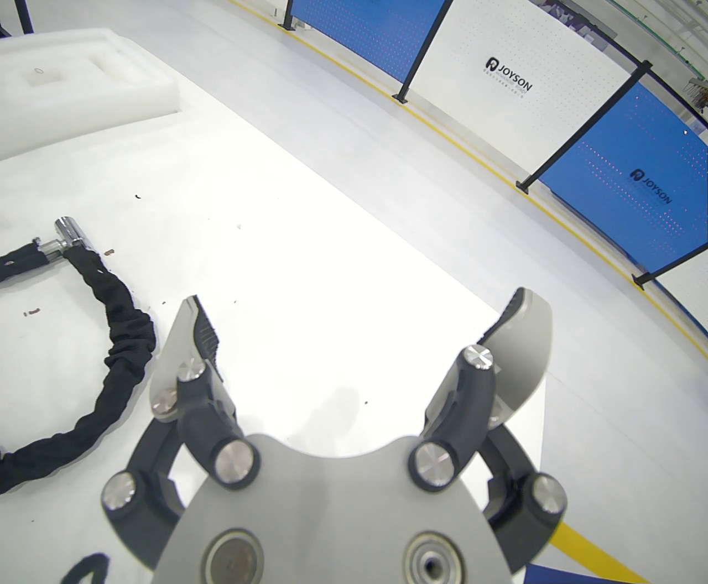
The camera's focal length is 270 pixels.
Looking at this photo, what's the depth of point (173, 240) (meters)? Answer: 0.285 meters
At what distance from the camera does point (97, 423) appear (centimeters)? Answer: 17.4 centimeters
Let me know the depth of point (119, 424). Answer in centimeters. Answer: 19.0 centimeters
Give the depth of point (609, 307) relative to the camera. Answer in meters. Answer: 1.909 meters
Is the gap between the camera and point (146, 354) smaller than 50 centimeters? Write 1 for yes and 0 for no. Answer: 1
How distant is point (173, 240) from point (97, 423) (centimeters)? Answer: 18.4 centimeters
